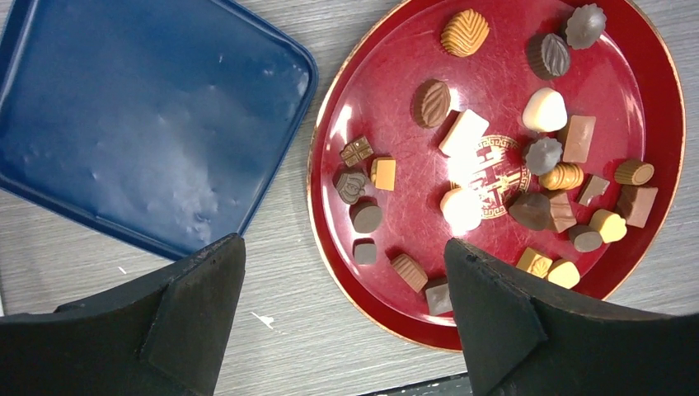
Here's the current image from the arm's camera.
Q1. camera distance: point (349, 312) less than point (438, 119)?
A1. no

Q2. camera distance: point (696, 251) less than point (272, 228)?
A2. no

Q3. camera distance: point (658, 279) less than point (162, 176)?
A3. no

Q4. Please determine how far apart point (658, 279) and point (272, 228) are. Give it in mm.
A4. approx 374 mm

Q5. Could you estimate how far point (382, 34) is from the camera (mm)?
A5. 246 mm or so.

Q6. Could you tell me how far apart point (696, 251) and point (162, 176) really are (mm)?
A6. I'd say 486 mm.

